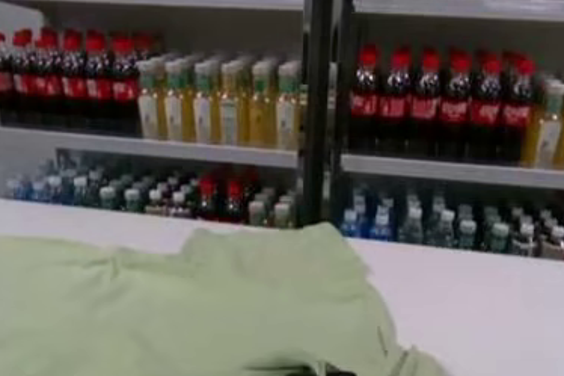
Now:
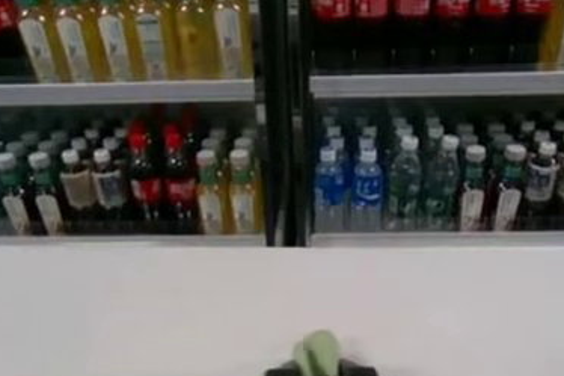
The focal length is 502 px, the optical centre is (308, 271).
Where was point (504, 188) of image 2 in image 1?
hidden
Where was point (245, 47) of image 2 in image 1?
[294, 129]
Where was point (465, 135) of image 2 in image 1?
[463, 212]
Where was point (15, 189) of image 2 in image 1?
hidden
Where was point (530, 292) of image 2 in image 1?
[402, 259]
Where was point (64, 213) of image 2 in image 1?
hidden
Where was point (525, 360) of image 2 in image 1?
[381, 279]
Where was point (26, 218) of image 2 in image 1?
hidden
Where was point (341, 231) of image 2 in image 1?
hidden
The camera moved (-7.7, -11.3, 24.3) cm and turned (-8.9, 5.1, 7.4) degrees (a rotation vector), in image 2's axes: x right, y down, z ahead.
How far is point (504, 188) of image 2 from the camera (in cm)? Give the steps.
Same point in image 1: hidden, so can't triangulate
Estimated depth: about 101.9 cm
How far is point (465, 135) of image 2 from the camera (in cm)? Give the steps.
Same point in image 1: (463, 212)
Lens distortion: small
With the camera's turn undone = (463, 212) rotated by (8.9, -5.1, -7.4) degrees = (406, 116)
Parallax in x = 406 - 465 = -59 px
Pixels from centre = 406 - 308 = 98 px
Depth = (focal length * move right - pixels from centre * move ahead) / parallax = (502 * (-7.7) - 98 * 24.3) / (-59) = (-3865.4 - 2381.4) / (-59) = -6246.8 / (-59) = 105.9 cm
